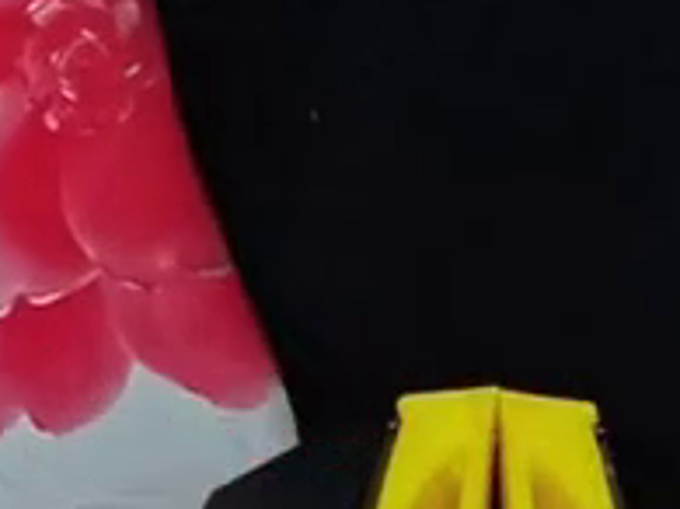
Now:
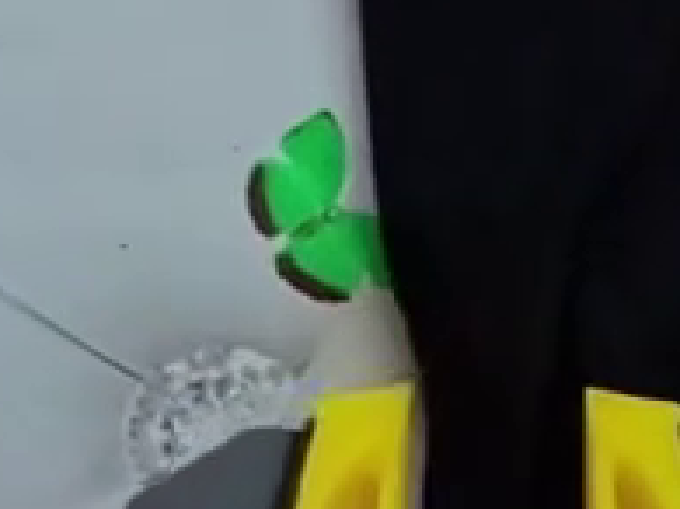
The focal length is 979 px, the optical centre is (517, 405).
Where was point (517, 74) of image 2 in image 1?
out of view
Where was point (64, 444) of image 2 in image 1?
out of view
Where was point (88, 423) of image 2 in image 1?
out of view
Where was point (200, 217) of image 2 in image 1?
out of view
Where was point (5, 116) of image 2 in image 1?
out of view
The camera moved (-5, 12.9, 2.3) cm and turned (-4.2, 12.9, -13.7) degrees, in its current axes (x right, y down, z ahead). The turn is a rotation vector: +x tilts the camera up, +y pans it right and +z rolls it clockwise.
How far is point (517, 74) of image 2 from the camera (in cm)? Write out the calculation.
Same point in image 1: out of view, so can't triangulate
Depth by eye ≈ 17.3 cm
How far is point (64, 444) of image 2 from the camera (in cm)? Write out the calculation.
Same point in image 1: out of view, so can't triangulate
Depth by eye ≈ 15.8 cm
